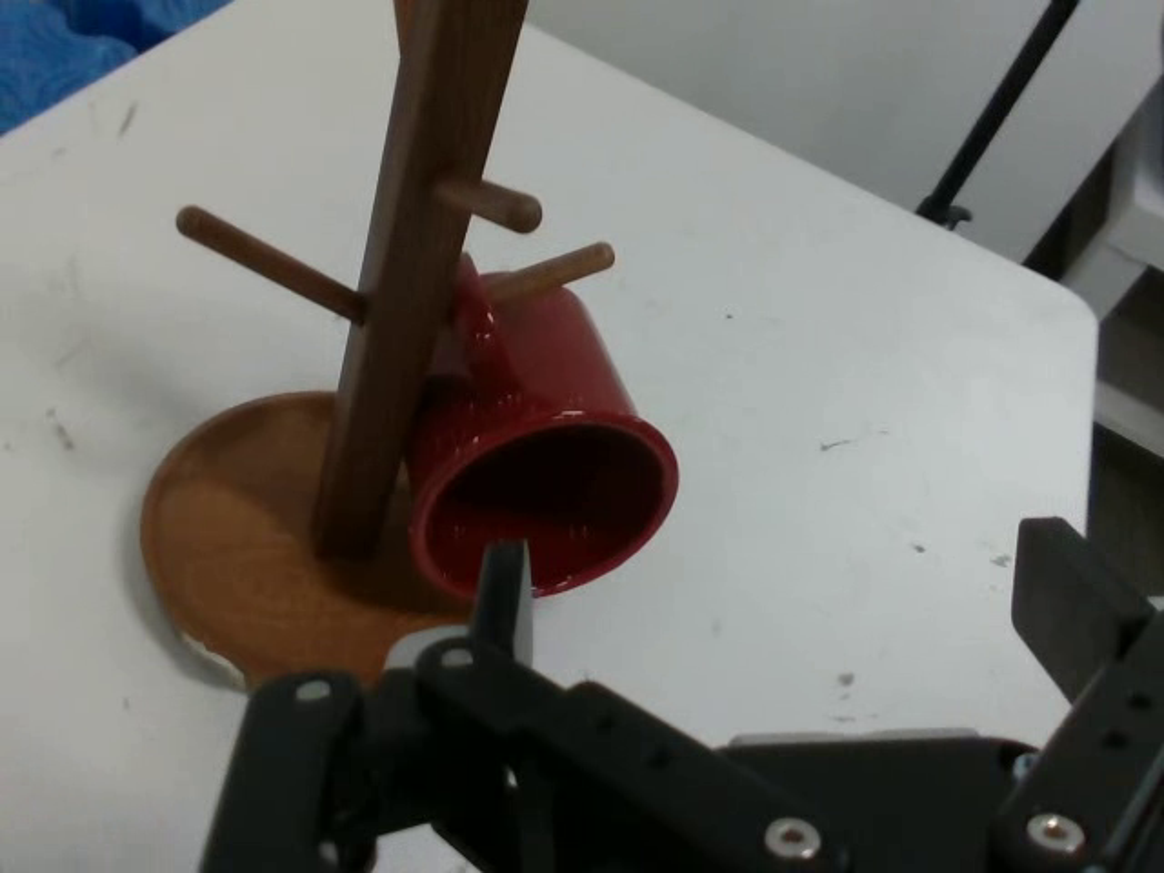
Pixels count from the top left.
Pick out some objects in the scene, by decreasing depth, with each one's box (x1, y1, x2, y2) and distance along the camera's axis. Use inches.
1. wooden mug holder: [142, 0, 615, 686]; 17.2 in
2. red mug: [406, 258, 678, 597]; 14.1 in

